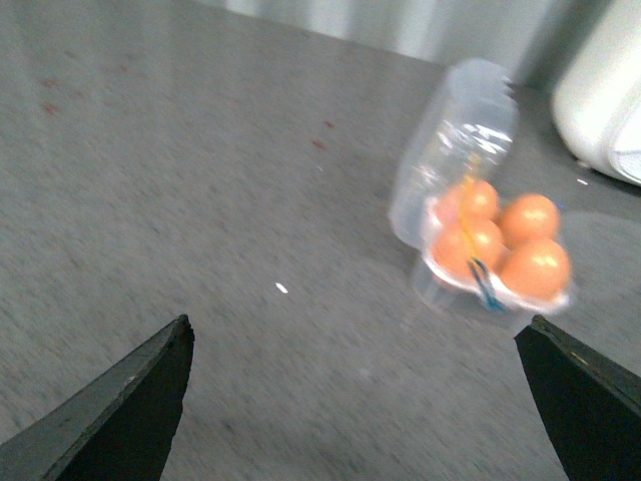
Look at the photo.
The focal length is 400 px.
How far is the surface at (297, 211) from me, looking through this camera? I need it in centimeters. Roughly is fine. Roughly 32 cm
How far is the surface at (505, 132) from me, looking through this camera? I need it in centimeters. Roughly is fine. Roughly 19 cm
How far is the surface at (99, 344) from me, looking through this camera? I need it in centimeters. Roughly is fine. Roughly 21 cm
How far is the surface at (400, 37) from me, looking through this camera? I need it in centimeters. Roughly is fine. Roughly 62 cm
